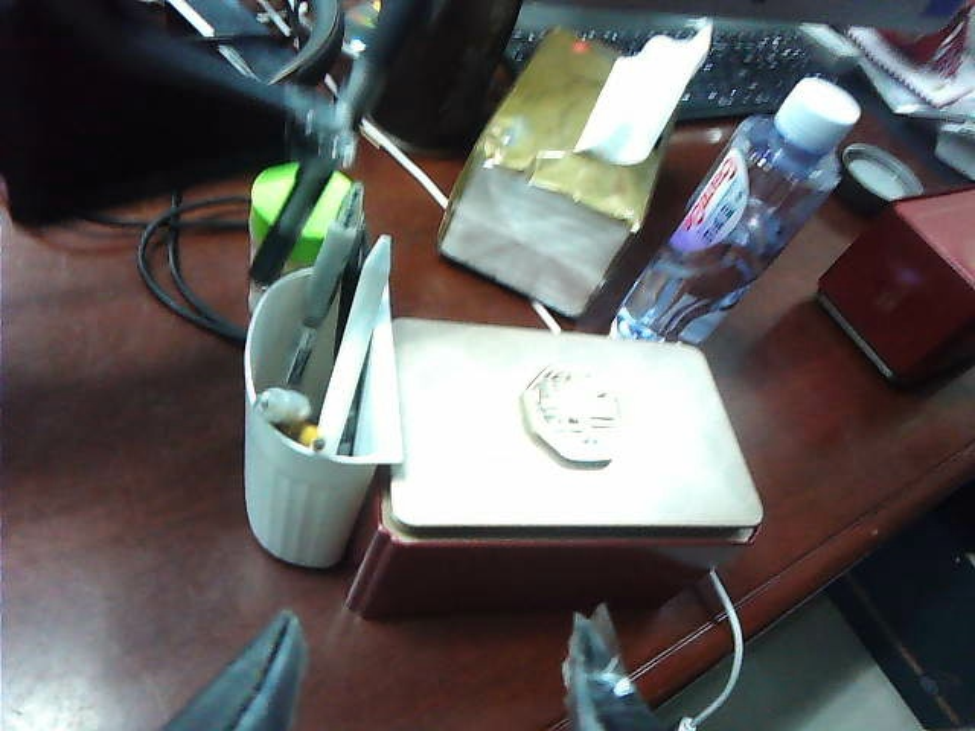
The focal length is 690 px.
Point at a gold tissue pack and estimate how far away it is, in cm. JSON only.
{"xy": [558, 168], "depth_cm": 38.5}
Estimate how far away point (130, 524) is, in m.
0.29
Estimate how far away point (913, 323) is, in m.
0.47
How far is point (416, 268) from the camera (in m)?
0.43
